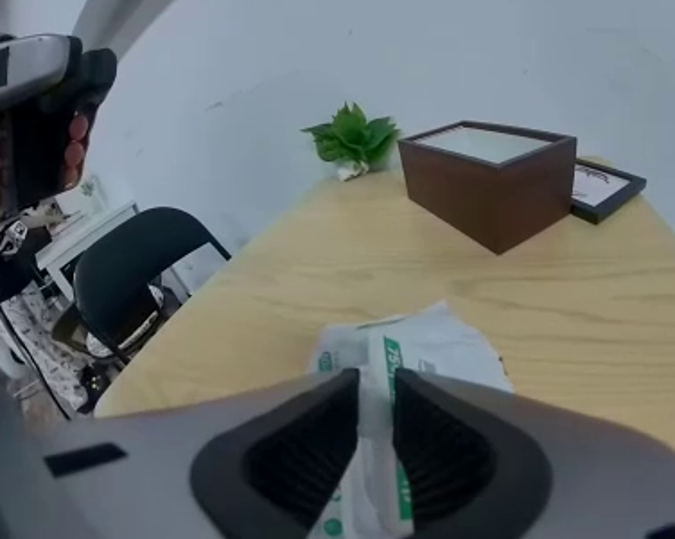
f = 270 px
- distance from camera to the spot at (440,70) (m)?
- 0.389m
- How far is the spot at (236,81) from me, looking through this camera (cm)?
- 59.5cm
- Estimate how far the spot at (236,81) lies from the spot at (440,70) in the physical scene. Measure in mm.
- 514mm
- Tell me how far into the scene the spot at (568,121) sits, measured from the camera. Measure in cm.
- 33.2cm
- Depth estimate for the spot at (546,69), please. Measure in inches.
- 11.8in
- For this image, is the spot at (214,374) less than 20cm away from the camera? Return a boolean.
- False
